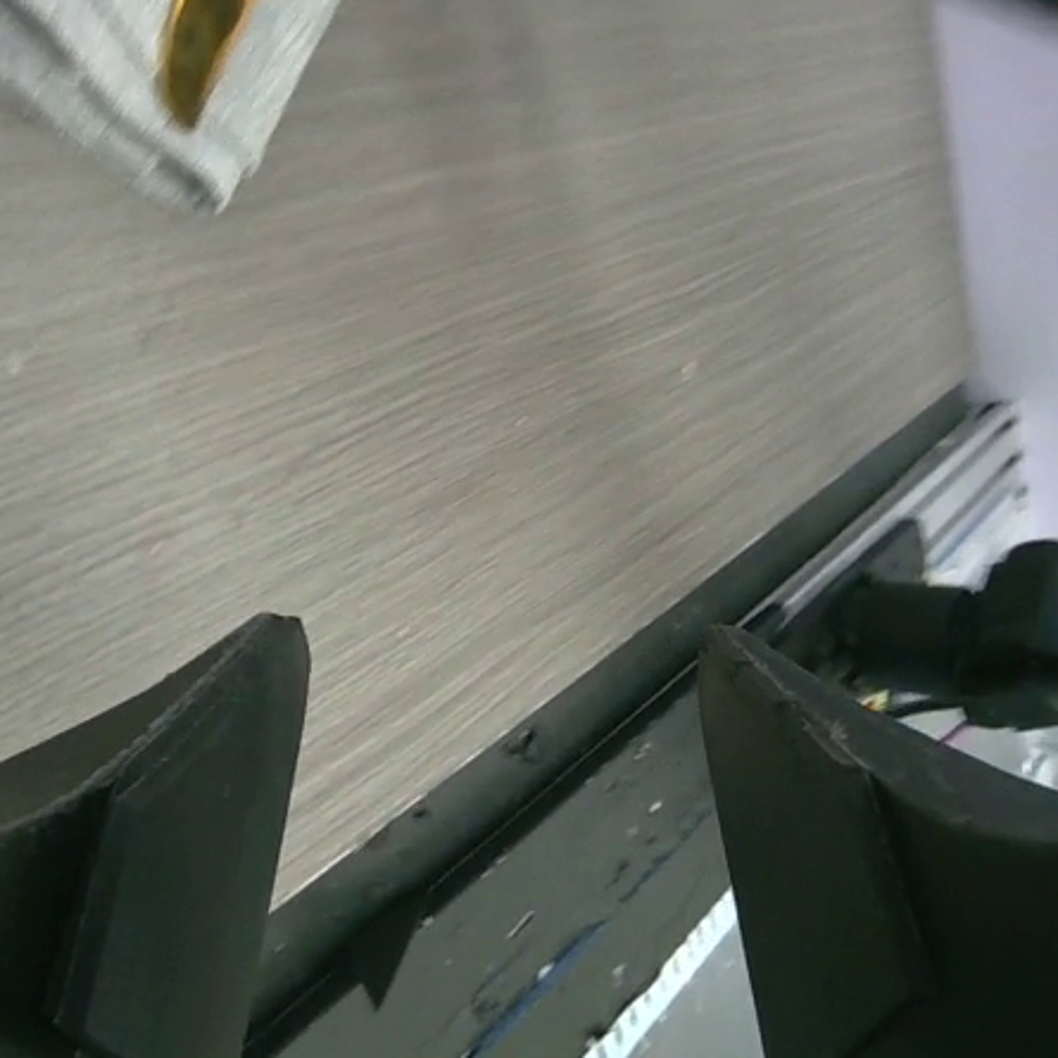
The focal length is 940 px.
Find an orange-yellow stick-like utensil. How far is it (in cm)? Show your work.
Location: (203, 20)
Endpoints: (172, 14), (233, 40)
Span in pixels = √((233 - 172)² + (40 - 14)²) = 66 px
Real span ≈ 1.6 cm
Depth = focal length · real span / span in pixels = 940 · 1.6 / 66 = 22.8 cm
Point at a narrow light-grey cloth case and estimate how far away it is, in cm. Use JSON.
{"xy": [60, 22], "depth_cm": 21.1}
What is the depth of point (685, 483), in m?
0.426
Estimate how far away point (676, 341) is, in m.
0.419
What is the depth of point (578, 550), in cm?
37.7
